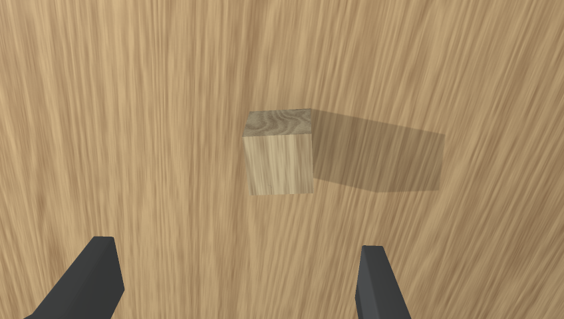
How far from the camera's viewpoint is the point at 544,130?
18.2 cm

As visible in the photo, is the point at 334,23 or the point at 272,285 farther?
the point at 272,285

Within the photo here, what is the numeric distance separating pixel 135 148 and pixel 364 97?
0.348 ft

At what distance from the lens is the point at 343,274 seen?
0.738 feet

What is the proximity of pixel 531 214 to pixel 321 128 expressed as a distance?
0.362 feet

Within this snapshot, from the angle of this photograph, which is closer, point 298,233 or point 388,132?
point 388,132

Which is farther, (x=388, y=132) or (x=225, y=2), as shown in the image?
(x=388, y=132)

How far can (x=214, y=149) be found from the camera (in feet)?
0.633

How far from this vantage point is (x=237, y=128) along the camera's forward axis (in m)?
0.188

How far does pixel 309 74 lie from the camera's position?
175 millimetres

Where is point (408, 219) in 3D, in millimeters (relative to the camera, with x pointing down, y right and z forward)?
(29, 62, 206)

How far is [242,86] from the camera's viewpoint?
178 millimetres

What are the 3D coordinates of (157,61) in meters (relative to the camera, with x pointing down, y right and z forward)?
(-0.041, -0.052, 0.175)

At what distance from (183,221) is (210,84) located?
2.95 inches

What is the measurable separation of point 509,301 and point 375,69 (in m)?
0.153

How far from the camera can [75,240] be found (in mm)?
222

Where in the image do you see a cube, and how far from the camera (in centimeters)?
(279, 152), 16.3 centimeters

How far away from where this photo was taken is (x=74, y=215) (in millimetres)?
214
